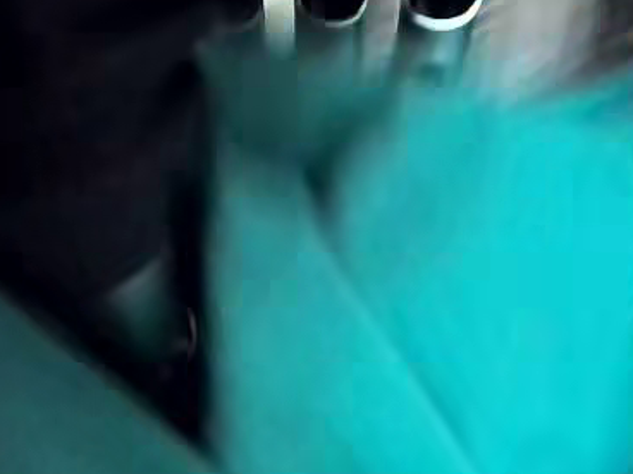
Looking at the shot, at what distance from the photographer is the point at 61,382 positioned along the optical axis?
0.066 metres

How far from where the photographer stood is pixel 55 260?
0.074 m

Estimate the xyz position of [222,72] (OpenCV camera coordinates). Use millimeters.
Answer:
(-14, -25, 81)

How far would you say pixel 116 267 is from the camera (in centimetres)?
7.5

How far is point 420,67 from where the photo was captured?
0.088m

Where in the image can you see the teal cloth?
[506,328]

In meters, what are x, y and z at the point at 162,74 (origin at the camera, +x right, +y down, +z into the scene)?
(-0.023, -0.024, 0.079)

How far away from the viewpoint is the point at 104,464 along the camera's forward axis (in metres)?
0.062

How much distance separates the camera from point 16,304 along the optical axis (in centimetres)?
7.1

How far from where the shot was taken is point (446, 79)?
0.088m

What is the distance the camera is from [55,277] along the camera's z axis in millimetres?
74
